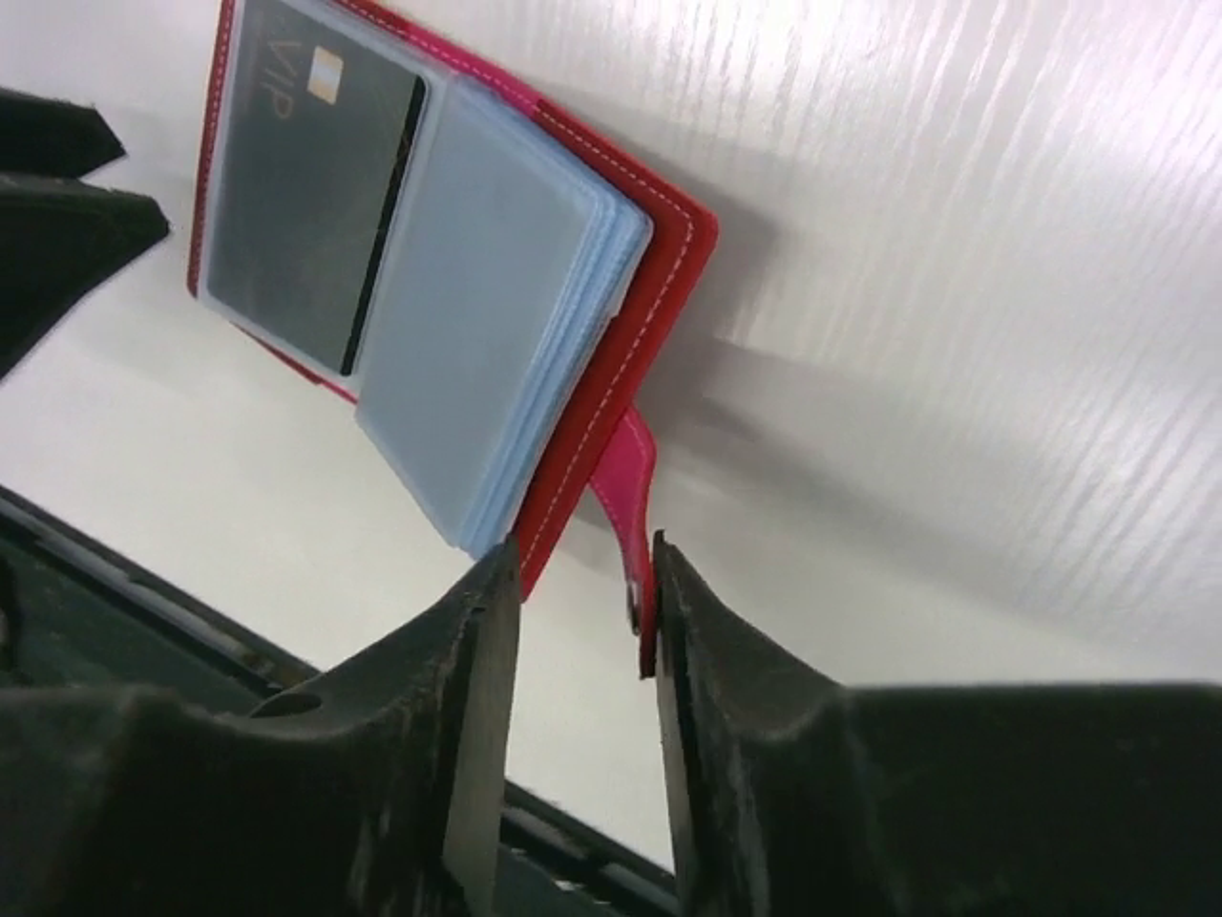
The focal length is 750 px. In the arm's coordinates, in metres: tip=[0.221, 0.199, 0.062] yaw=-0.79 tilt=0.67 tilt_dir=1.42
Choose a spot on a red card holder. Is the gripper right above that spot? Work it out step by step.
Red card holder: pixel (600, 447)
Spot straight below the gripper: (672, 482)
Offset right in the picture ≈ -0.008 m
Offset up in the picture ≈ 0.016 m
Picture right, in the arm's axes = (cos(yaw), sin(yaw)) = (cos(-0.79), sin(-0.79)) = (0.704, -0.710)
Picture up, in the arm's axes = (-sin(yaw), cos(yaw)) = (0.710, 0.704)
Move = offset right · picture right + offset up · picture up = -0.008 · (0.704, -0.710) + 0.016 · (0.710, 0.704) = (0.006, 0.017) m
Target = tip + move = (0.221, 0.199) + (0.006, 0.017) = (0.227, 0.216) m
Length of the move = √(0.006² + 0.017²) = 0.018 m
Lined up (within 0.02 m)? 0.018 < 0.02, so yes
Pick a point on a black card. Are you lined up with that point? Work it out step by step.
Black card: pixel (325, 119)
Spot straight below the gripper: (672, 482)
Offset right in the picture ≈ -0.089 m
Offset up in the picture ≈ 0.087 m
Picture right, in the arm's axes = (cos(yaw), sin(yaw)) = (cos(-0.79), sin(-0.79)) = (0.704, -0.710)
Picture up, in the arm's axes = (-sin(yaw), cos(yaw)) = (0.710, 0.704)
Move = offset right · picture right + offset up · picture up = -0.089 · (0.704, -0.710) + 0.087 · (0.710, 0.704) = (-0.001, 0.124) m
Target = tip + move = (0.221, 0.199) + (-0.001, 0.124) = (0.220, 0.323) m
Length of the move = √((-0.001)² + 0.124²) = 0.124 m
Lined up (within 0.02 m)? 0.124 ≥ 0.02, so no
